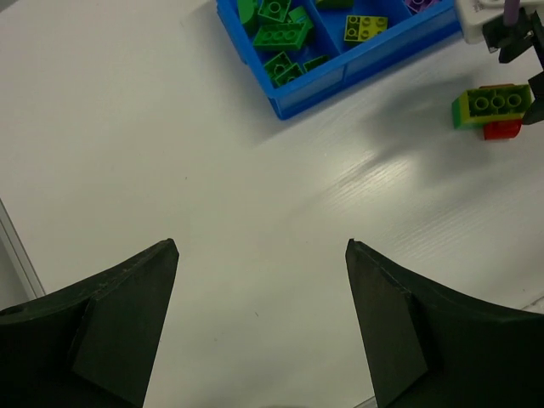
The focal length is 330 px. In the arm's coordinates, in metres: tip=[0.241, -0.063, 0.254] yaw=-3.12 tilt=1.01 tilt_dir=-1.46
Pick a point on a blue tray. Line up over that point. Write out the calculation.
Blue tray: pixel (410, 33)
Going straight down, the gripper lands at: (298, 247)
Gap right in the image ≈ 0.125 m
Gap up in the image ≈ 0.217 m
Image right, in the arm's axes = (cos(yaw), sin(yaw)) = (cos(-3.12), sin(-3.12)) = (-1.000, -0.022)
Image up, in the arm's axes = (-sin(yaw), cos(yaw)) = (0.022, -1.000)
Move = gap right × image right + gap up × image up = 0.125 × (-1.000, -0.022) + 0.217 × (0.022, -1.000) = (-0.120, -0.220) m
Goal = tip + move = (0.241, -0.063) + (-0.120, -0.220) = (0.121, -0.283) m
Length of the move = √((-0.120)² + (-0.220)²) = 0.251 m
Lined up before the move (within 0.02 m)? 0.251 ≥ 0.02, so no
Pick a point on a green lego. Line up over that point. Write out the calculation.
Green lego: pixel (274, 37)
Going straight down, the gripper lands at: (298, 247)
Gap right in the image ≈ -0.020 m
Gap up in the image ≈ 0.240 m
Image right, in the arm's axes = (cos(yaw), sin(yaw)) = (cos(-3.12), sin(-3.12)) = (-1.000, -0.022)
Image up, in the arm's axes = (-sin(yaw), cos(yaw)) = (0.022, -1.000)
Move = gap right × image right + gap up × image up = -0.020 × (-1.000, -0.022) + 0.240 × (0.022, -1.000) = (0.025, -0.240) m
Goal = tip + move = (0.241, -0.063) + (0.025, -0.240) = (0.266, -0.303) m
Length of the move = √(0.025² + (-0.240)²) = 0.241 m
Lined up before the move (within 0.02 m)? 0.241 ≥ 0.02, so no
